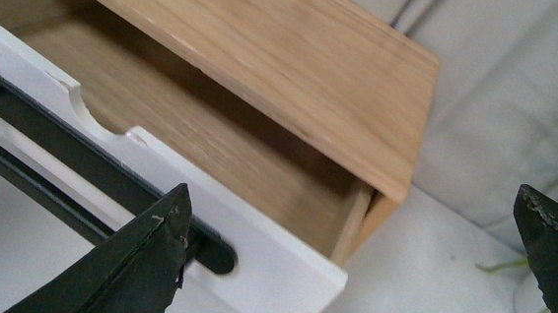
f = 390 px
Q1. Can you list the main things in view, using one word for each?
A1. Drawer, gripper, fabric

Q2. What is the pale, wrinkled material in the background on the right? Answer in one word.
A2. Fabric

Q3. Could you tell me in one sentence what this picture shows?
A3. A robot gripper's dark fingers are near an open wooden drawer or box with a white front that has a curved notch and a black bar-like strip along it, with pale wrinkled fabric behind.

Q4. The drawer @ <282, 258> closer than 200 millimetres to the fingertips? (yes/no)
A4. yes

